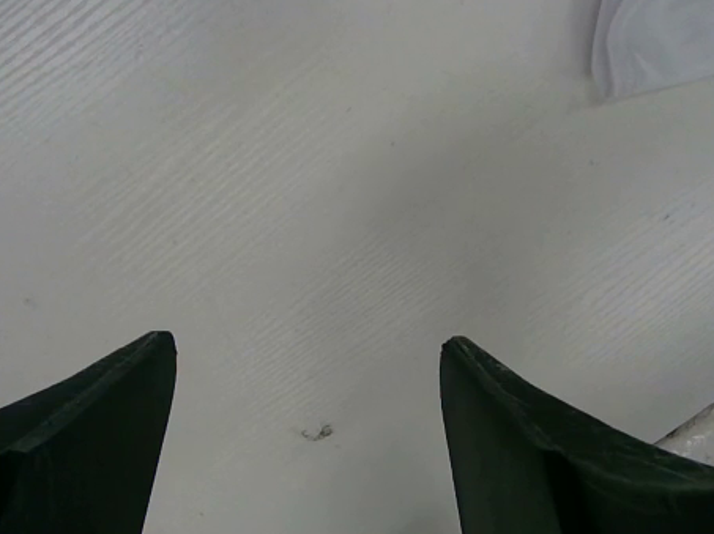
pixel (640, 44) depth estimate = 29.9 cm
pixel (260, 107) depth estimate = 27.9 cm
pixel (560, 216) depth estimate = 31.8 cm
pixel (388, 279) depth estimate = 31.3 cm
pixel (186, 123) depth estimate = 27.5 cm
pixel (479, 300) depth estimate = 32.5 cm
